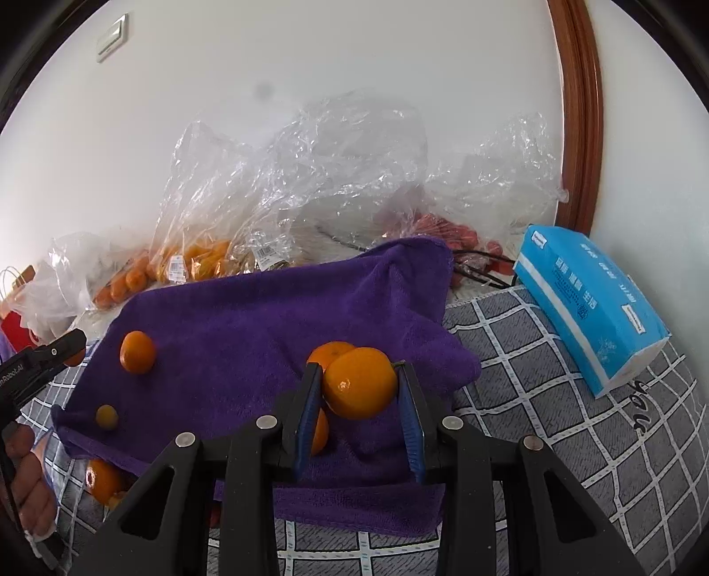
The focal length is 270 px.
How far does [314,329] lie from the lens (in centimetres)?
23.1

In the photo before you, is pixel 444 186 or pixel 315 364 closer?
pixel 315 364

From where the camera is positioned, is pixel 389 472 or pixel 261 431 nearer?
pixel 261 431

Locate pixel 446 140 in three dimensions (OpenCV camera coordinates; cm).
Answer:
(12.6, -23.2, 33.0)

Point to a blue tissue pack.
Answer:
(590, 300)

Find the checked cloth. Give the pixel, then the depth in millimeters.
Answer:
(531, 420), 139 millimeters

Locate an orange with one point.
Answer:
[105, 481]

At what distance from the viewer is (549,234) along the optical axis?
19.3 cm

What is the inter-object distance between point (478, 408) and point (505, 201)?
0.27 meters

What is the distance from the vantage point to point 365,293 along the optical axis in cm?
23.9

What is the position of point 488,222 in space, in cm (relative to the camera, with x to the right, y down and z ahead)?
(16.3, -10.1, 30.8)

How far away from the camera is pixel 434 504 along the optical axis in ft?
0.32

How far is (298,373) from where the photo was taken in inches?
7.67

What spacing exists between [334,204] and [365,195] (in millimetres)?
33

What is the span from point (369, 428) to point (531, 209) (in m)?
0.34

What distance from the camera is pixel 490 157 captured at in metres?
0.29

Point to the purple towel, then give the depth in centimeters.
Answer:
(266,309), 26.0 centimeters

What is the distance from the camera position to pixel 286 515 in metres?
0.11

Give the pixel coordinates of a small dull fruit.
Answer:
(106, 417)

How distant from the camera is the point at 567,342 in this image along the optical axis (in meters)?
0.17

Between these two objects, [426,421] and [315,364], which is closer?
[426,421]

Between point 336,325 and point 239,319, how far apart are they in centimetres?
10.1
